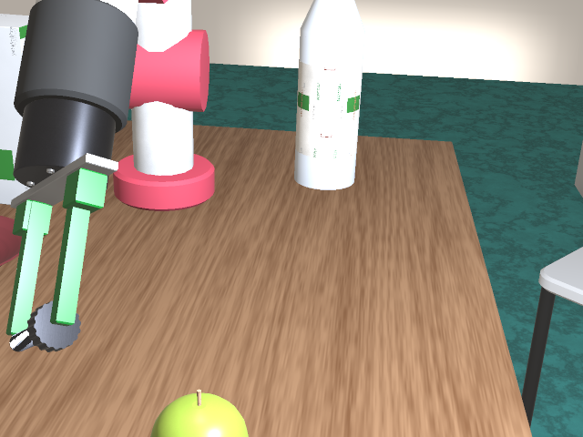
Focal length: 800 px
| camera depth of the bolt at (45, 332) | 46.0 centimeters |
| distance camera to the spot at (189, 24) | 85.3 centimeters |
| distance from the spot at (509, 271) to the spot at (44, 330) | 223.9 centimeters |
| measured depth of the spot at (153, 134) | 87.7 centimeters |
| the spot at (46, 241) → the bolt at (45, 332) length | 36.5 centimeters |
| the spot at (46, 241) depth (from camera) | 80.7 centimeters |
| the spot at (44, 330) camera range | 46.0 centimeters |
